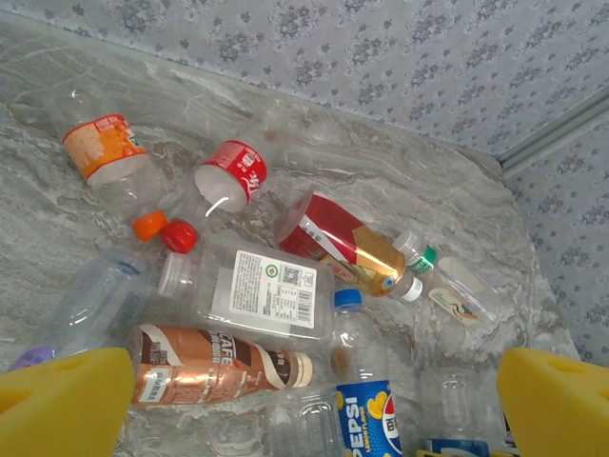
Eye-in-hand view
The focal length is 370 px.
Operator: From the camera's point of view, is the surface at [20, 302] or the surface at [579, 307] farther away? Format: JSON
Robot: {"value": "surface at [579, 307]"}
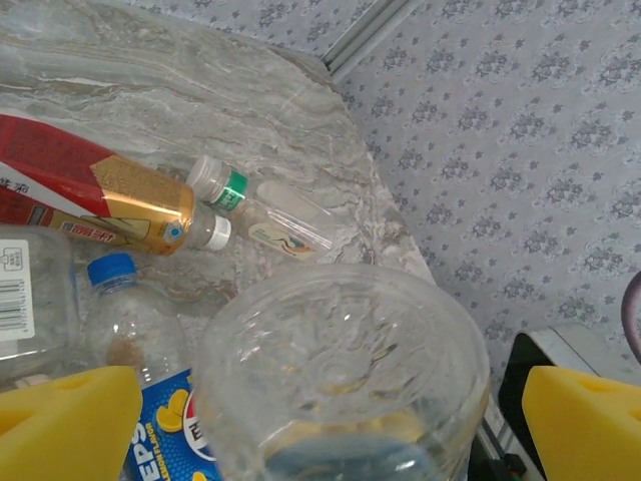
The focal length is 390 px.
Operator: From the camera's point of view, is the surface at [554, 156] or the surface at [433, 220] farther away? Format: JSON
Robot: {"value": "surface at [433, 220]"}
